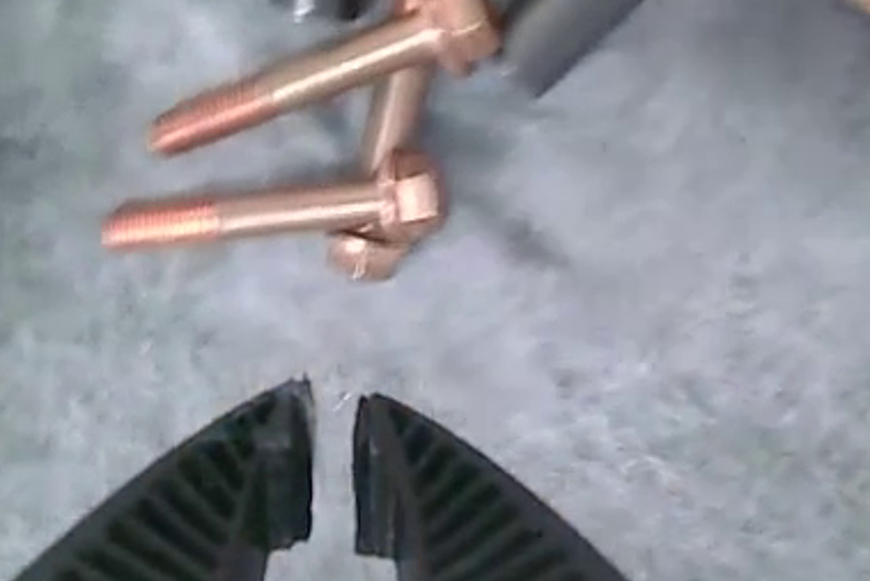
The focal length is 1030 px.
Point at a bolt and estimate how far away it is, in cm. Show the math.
Position in the image: (453, 33)
Opposite edges: (184, 151), (489, 13)
Apparent size = √((489 - 184)² + (151 - 13)²) = 335 px
Actual size ≈ 6.8 cm
Distance from the camera = focal length × actual size / apparent size = 1030 × 6.8 / 335 = 20.9 cm
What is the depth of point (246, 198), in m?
0.211
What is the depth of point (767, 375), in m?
0.232
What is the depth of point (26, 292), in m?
0.226
